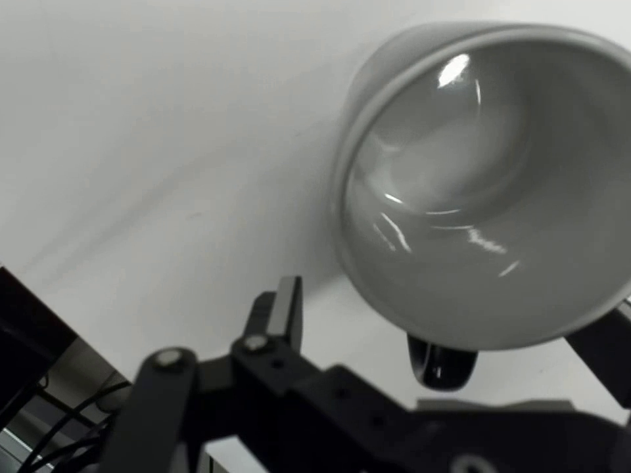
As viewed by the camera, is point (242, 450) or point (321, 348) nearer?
point (321, 348)

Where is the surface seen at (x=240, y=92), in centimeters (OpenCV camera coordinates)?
(-3.2, -6.1, 20.7)

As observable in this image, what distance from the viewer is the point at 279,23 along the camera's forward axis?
195 millimetres

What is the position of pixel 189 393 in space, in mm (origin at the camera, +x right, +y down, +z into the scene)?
(-25, 31, 96)

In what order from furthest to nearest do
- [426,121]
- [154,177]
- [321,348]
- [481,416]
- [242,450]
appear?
[242,450] > [321,348] > [154,177] > [426,121] > [481,416]

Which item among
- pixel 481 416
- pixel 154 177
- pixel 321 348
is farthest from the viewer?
pixel 321 348

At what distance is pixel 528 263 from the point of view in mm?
164

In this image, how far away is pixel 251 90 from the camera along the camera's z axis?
20.6 centimetres

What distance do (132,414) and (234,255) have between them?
0.491ft

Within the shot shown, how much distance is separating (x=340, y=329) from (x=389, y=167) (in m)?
0.09

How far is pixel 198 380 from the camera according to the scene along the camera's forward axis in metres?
0.10

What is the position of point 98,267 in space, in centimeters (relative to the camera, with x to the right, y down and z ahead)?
(-10.7, 1.5, 24.5)

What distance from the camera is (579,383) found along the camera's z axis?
0.851 ft

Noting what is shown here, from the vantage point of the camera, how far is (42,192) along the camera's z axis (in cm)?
23.1

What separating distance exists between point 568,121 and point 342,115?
8.7 cm

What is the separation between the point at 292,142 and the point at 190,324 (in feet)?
0.36

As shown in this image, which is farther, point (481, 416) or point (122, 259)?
point (122, 259)

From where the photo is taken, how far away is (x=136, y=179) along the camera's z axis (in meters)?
0.23

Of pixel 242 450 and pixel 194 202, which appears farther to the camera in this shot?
pixel 242 450

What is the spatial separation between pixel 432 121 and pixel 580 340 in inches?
4.08

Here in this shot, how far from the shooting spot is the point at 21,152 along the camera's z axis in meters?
0.22

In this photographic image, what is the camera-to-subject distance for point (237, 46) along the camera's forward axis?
200mm

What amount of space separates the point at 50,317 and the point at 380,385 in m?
0.24
